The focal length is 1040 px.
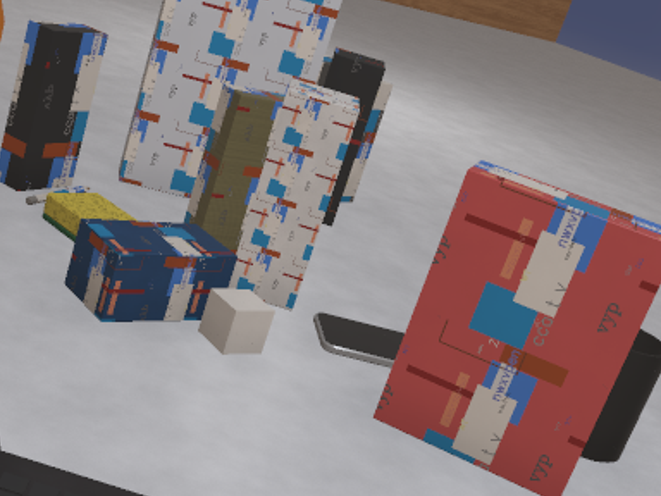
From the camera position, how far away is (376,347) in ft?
3.216

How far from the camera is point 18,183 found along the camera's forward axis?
42.59 inches

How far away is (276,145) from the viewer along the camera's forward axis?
96.9 cm

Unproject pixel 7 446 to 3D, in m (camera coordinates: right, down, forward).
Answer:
(-0.204, 0.126, 0.642)

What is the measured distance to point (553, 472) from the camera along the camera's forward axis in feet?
2.692

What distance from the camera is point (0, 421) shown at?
0.666 meters

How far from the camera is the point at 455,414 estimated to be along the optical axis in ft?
2.739

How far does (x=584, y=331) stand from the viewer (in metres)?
0.792

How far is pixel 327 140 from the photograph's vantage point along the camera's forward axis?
3.172 feet

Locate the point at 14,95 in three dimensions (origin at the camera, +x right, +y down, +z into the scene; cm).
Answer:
(-33.2, -16.1, 106.9)

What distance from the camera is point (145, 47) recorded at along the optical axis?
7.002 ft
